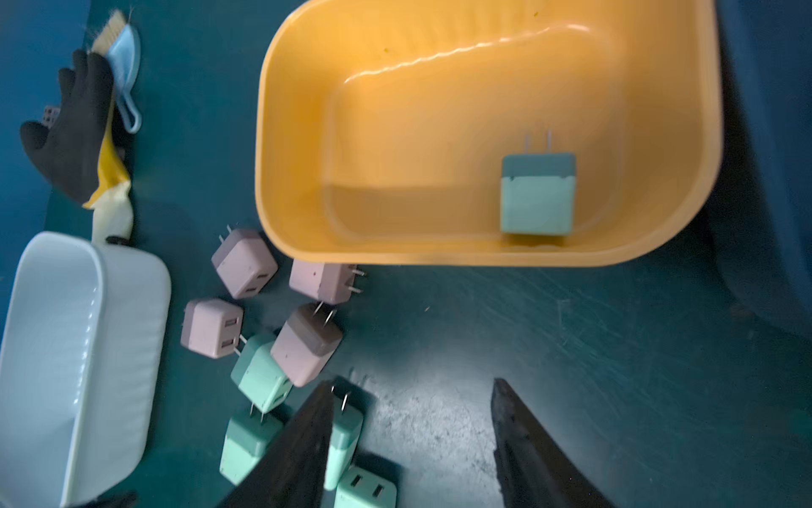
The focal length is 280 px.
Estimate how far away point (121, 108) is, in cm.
35.8
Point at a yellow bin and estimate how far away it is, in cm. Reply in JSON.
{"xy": [404, 90], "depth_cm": 22.9}
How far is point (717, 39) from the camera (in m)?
0.124
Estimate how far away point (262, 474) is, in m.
0.067
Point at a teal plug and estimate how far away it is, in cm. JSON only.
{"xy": [365, 491], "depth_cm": 20.3}
